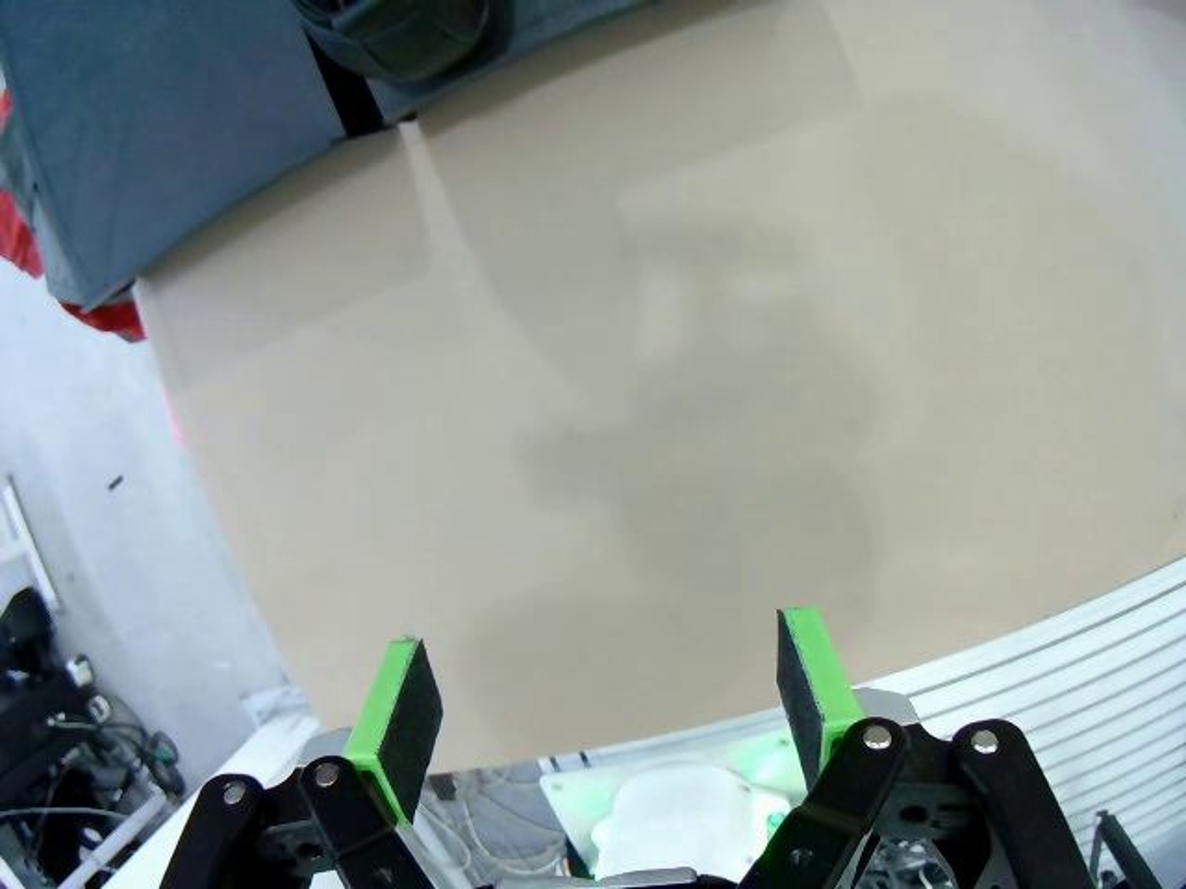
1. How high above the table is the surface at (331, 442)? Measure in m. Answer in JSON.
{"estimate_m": 0.000}
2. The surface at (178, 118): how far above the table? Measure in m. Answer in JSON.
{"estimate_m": 0.075}
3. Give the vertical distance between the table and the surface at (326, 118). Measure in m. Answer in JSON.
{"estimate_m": 0.064}
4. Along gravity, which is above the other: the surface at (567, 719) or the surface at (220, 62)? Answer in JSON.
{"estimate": "surface at (220, 62)"}
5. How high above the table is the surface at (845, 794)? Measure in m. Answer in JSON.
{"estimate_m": 0.271}
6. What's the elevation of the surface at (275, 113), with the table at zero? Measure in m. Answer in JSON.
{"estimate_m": 0.068}
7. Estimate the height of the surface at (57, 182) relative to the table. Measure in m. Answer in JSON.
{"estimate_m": 0.081}
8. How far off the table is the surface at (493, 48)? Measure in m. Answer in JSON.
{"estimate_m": 0.062}
